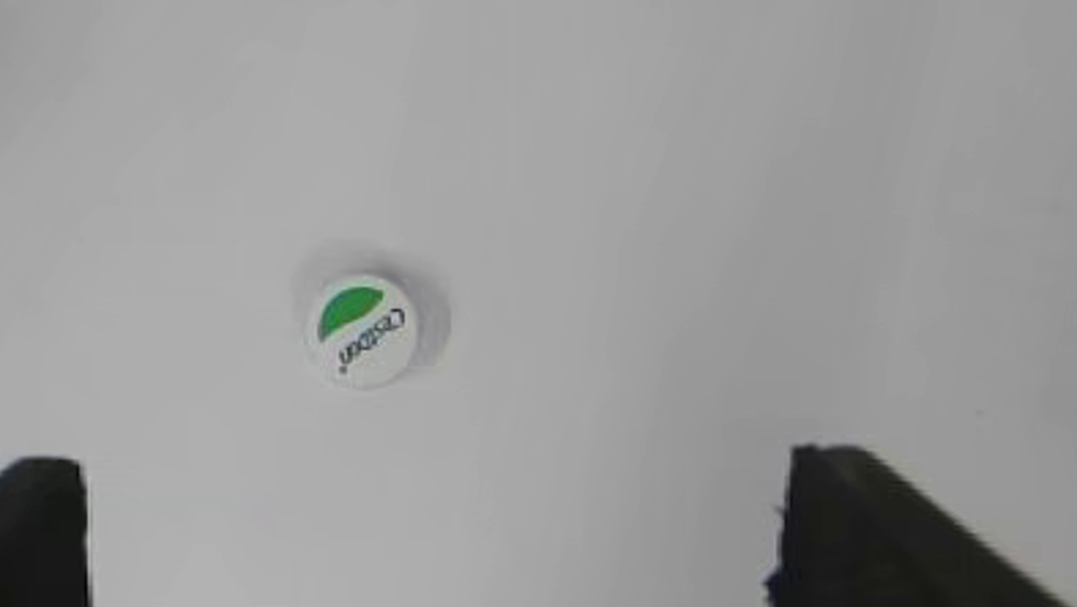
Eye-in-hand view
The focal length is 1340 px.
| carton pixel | not visible |
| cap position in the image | [364, 326] |
